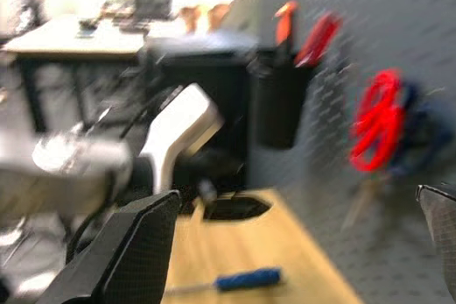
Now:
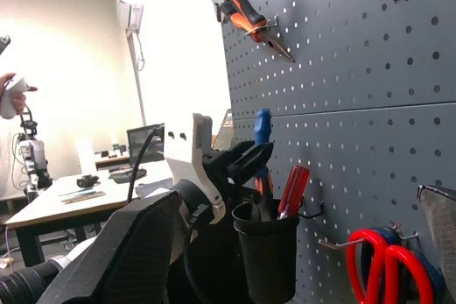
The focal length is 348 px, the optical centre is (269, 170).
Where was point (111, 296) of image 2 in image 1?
on the gripper
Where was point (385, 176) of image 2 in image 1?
[419, 28]
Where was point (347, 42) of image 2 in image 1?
out of view
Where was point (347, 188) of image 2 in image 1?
[373, 43]
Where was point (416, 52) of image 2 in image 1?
out of view
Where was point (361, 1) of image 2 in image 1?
out of view
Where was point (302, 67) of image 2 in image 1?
out of view
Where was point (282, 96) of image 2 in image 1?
out of view
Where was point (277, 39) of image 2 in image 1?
out of view
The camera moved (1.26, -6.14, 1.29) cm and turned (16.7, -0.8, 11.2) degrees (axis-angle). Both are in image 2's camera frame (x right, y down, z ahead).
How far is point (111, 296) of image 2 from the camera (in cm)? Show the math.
In image 1: it moves with the camera, so can't triangulate
Estimated depth ≈ 6.4 cm
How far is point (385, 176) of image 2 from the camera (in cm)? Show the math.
In image 1: (419, 28)
Lens distortion: small
Corrected for the turn = (419, 28) rotated by (-16.7, 0.8, -11.2) degrees = (394, 111)
Disparity in y = 111 − 176 = -65 px
Pixels from centre = 111 − 170 = -59 px
Depth = (focal length × move down − pixels from centre × move ahead) / disparity = (348 × (-6.14) − (-59) × 1.29) / (-65) = (-2136.72 − (-76.11)) / (-65) = -2060.61 / (-65) = 31.7 cm
